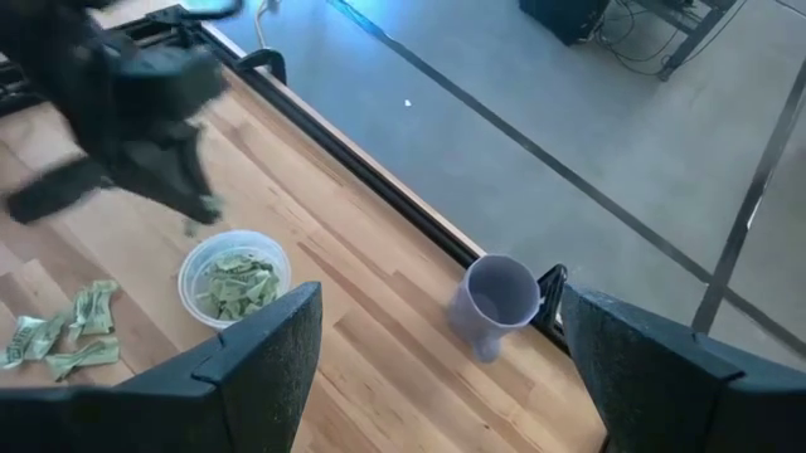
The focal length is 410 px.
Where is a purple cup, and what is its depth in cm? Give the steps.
Location: (494, 307)
Endpoints: (460, 336), (524, 267)
Apparent size = sqrt((524 - 460)^2 + (336 - 267)^2) = 94 px
Real size: about 11.5 cm
Depth = focal length * real size / apparent size = 410 * 11.5 / 94 = 50.2 cm
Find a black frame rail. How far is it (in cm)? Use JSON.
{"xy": [155, 30], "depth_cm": 66.3}
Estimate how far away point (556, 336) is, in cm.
53.4
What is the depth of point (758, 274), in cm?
185.9
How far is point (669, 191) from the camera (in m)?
2.031
